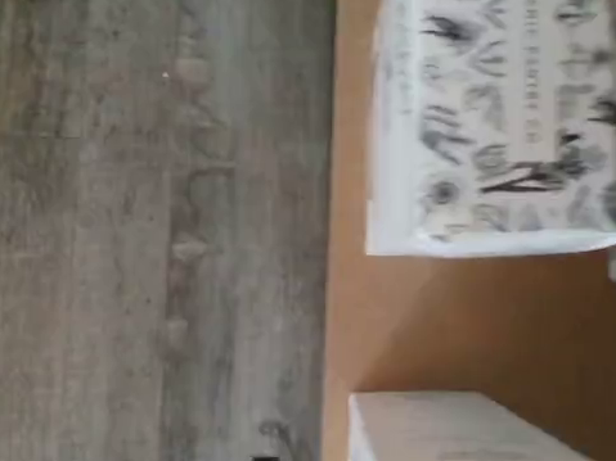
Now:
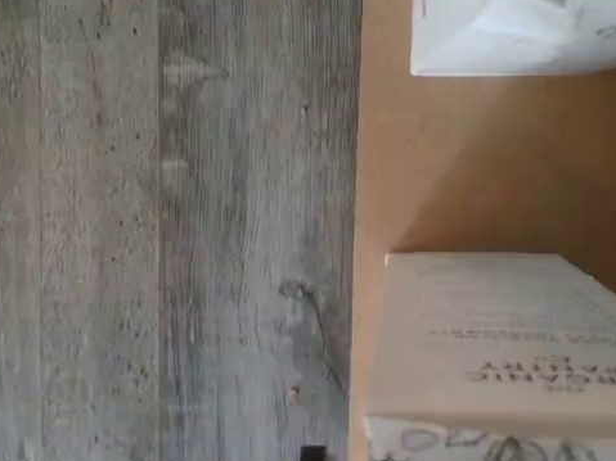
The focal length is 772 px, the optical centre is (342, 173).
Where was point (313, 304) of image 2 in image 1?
[286, 440]
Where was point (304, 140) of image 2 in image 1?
[282, 303]
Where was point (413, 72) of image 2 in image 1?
[367, 253]
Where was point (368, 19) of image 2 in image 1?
[334, 215]
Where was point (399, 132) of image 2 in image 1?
[358, 299]
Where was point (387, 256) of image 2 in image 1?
[351, 395]
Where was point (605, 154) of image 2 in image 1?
[510, 315]
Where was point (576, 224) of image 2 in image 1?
[492, 369]
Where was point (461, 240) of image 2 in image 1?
[406, 383]
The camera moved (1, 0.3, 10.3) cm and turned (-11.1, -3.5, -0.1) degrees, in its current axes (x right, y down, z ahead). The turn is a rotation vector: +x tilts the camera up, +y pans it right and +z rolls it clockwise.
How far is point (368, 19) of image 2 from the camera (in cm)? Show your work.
Match in image 1: (334, 215)
Lens distortion: small
Corrected for the turn = (334, 215) rotated by (11.1, 3.5, 0.1) degrees = (382, 65)
Shift in y = 65 − 19 = 46 px
Pixels from centre = 65 − 173 = -108 px
Depth = (focal length × move down − pixels from centre × move ahead) ÷ shift = (772 × 0.3 − (-108) × 10.3) ÷ 46 = (231.6 − (-1112.4)) ÷ 46 = 1344 ÷ 46 = 29.2 cm
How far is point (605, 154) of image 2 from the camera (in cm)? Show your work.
Match in image 1: (510, 315)
Lens distortion: small
Corrected for the turn = (510, 315) rotated by (11.1, 3.5, 0.1) degrees = (557, 165)
Shift in x = 557 − 605 = -48 px
Pixels from centre = 557 − 342 = 215 px
Depth = (focal length × move right − pixels from centre × move ahead) ÷ shift = (772 × 1 − 215 × 10.3) ÷ (-48) = (772 − 2214.5) ÷ (-48) = -1442.5 ÷ (-48) = 30.1 cm
